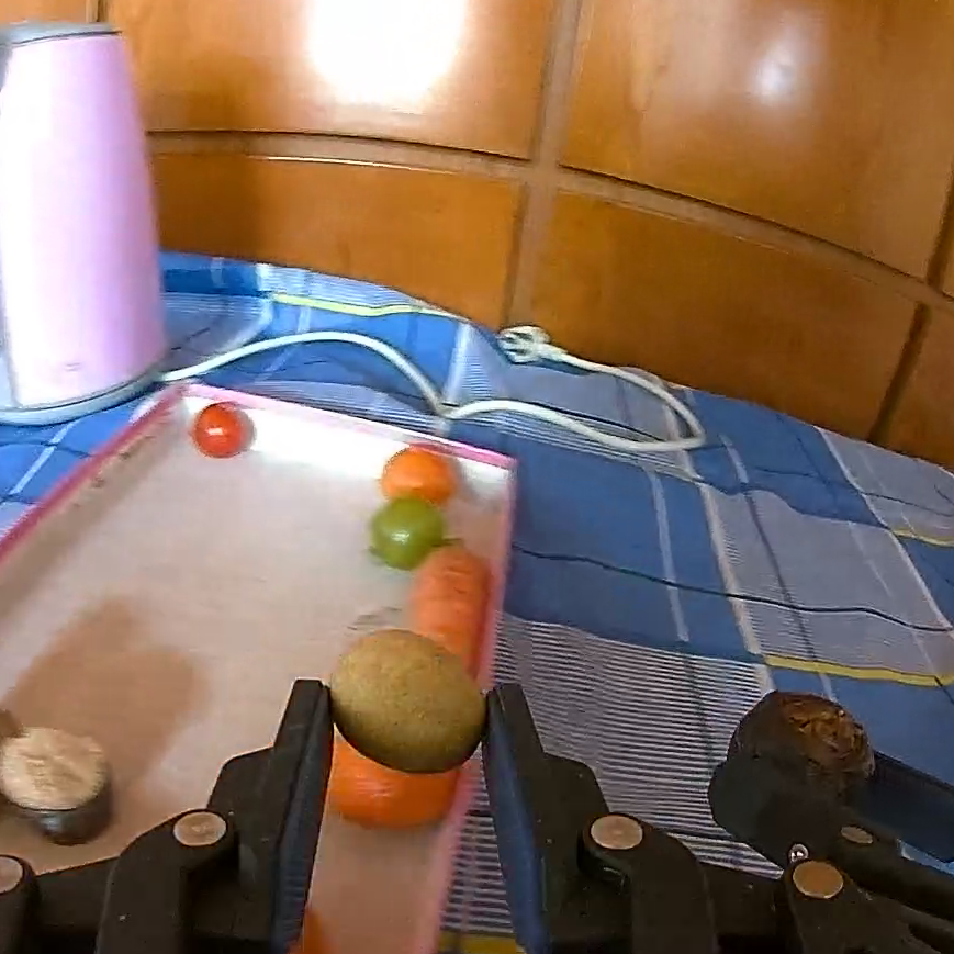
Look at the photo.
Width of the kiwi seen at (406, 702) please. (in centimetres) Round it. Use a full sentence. The kiwi seen at (406, 702) has a width of 3 centimetres.
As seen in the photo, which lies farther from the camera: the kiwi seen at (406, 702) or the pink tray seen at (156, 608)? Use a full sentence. Of the kiwi seen at (406, 702) and the pink tray seen at (156, 608), the one with the larger depth is the pink tray.
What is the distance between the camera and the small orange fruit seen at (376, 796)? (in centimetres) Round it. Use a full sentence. From the lens, the small orange fruit seen at (376, 796) is about 18 centimetres away.
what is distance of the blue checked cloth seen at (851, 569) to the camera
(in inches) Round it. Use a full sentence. From the viewpoint of this photo, the blue checked cloth seen at (851, 569) is 14 inches away.
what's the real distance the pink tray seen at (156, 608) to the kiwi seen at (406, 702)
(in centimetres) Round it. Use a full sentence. Measured point to point, the pink tray seen at (156, 608) and the kiwi seen at (406, 702) are 18 centimetres apart.
